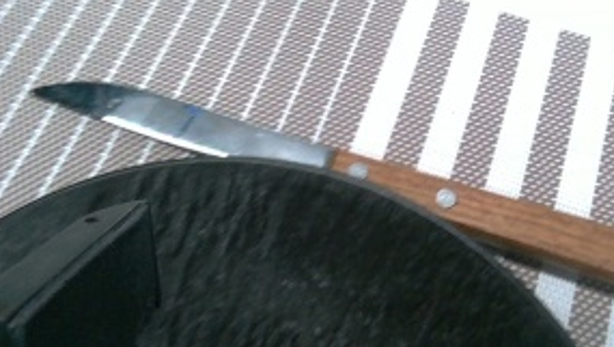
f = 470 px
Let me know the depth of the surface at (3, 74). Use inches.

around 6.9 inches

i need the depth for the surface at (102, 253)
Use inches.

around 2.9 inches

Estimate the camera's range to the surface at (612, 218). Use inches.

around 5.5 inches

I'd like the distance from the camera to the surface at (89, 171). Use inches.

around 6.3 inches

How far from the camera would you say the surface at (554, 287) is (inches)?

around 5.3 inches

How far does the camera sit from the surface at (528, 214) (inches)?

around 5.1 inches

